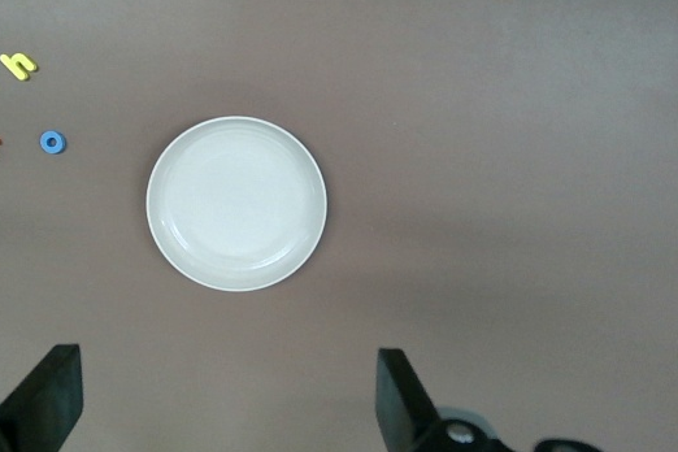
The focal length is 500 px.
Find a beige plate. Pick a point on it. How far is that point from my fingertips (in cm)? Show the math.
Where the fingertips would meet: at (233, 359), depth ~ 16.4 cm
Beige plate: at (238, 201), depth ~ 57.1 cm
Forward = object depth - fingertip depth = 57.1 - 16.4 = 40.7 cm
Right of the fingertips ~ -2.2 cm
Down from the fingertips ~ -3.0 cm
Distance = sqrt(forward**2 + right**2 + down**2) = sqrt(40.7**2 + (-2.2)**2 + (-3.0)**2) = 40.9 cm
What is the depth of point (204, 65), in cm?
55.0
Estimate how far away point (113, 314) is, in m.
0.607
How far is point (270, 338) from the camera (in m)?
0.610
